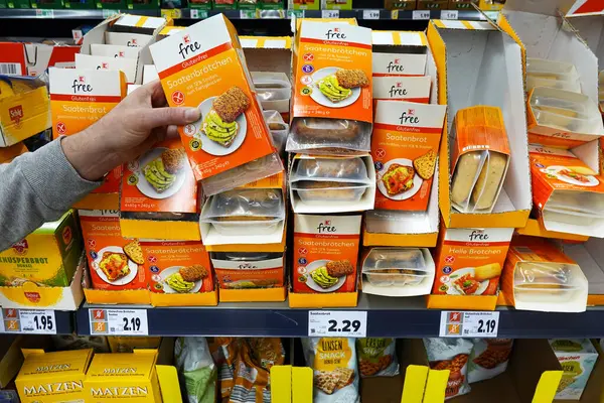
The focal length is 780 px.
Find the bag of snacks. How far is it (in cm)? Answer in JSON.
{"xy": [450, 362], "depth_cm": 144.0}
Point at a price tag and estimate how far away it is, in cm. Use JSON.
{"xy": [469, 324], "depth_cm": 122.5}
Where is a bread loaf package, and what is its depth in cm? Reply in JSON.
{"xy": [331, 90], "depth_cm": 111.7}
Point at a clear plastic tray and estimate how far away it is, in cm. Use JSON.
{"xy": [566, 111], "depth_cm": 121.0}
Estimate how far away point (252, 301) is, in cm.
122.5
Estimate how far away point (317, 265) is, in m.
1.193
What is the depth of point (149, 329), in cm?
122.2
